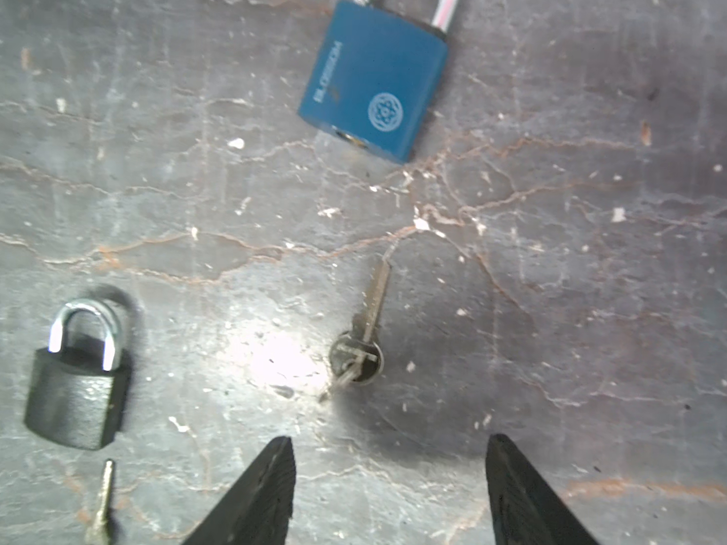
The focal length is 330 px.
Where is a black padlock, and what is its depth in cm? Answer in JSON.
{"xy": [79, 377], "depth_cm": 12.0}
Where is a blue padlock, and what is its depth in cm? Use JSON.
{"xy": [381, 58], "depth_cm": 9.9}
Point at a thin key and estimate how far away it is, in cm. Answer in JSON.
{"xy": [98, 535], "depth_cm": 13.6}
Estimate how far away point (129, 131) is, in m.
0.123
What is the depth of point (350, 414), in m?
0.123
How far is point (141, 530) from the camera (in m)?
0.135
